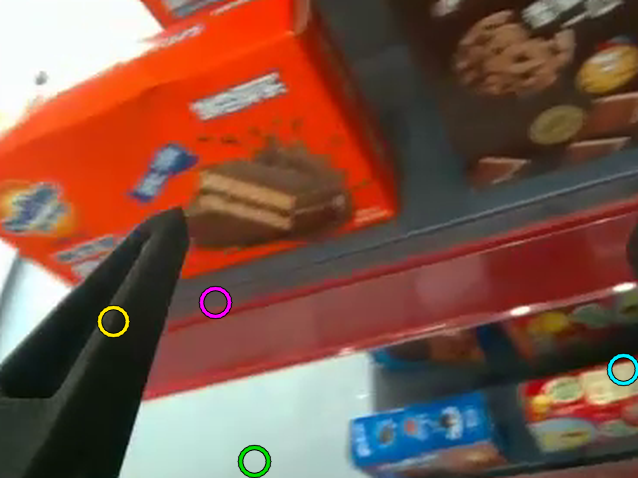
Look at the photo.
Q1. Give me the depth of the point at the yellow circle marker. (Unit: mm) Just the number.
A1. 94

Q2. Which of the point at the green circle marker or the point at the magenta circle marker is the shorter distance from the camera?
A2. point at the magenta circle marker

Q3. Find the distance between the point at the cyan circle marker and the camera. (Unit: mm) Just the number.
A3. 445

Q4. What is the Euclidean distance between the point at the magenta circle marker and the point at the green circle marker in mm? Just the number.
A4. 951

